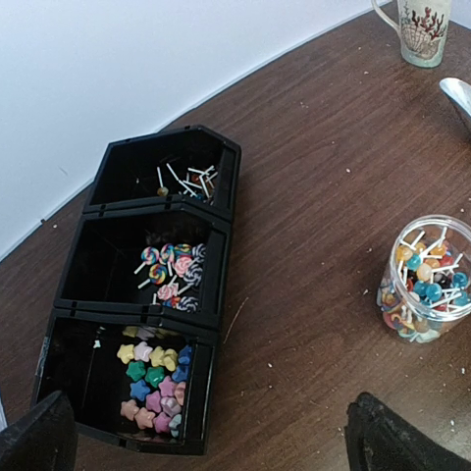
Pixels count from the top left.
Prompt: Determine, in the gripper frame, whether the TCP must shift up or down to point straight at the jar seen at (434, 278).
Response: down

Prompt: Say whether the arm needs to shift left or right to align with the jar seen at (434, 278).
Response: right

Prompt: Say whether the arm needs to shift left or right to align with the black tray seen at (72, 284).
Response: left

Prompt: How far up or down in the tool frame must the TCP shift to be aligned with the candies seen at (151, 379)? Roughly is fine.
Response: 17 cm down

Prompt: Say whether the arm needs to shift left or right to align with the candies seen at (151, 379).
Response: left

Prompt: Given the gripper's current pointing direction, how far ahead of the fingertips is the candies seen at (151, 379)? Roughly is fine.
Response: 17 cm

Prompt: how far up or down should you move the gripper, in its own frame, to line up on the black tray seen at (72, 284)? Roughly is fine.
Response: 10 cm down

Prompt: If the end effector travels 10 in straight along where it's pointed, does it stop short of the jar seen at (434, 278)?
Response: no

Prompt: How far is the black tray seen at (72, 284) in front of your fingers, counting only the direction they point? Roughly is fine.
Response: 24 cm

